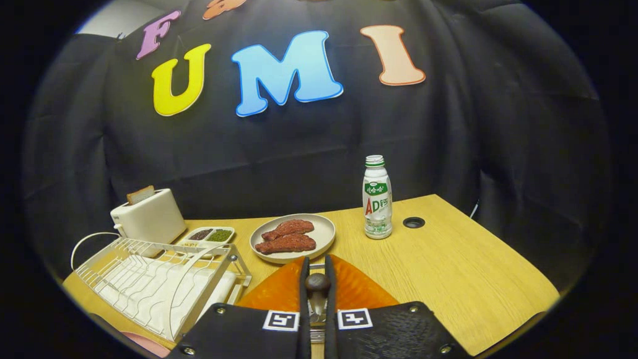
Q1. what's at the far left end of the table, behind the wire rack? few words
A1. a white toaster with bread

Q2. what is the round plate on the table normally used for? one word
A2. serving

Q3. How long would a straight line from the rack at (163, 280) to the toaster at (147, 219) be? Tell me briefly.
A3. roughly 0.206 m

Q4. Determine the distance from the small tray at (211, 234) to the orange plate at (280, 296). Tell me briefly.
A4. The distance is about 0.511 m.

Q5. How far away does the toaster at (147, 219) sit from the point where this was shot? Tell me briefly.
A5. About 0.380 m.

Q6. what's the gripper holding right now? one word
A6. nothing

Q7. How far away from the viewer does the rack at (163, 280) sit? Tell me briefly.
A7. Estimated at 0.271 m.

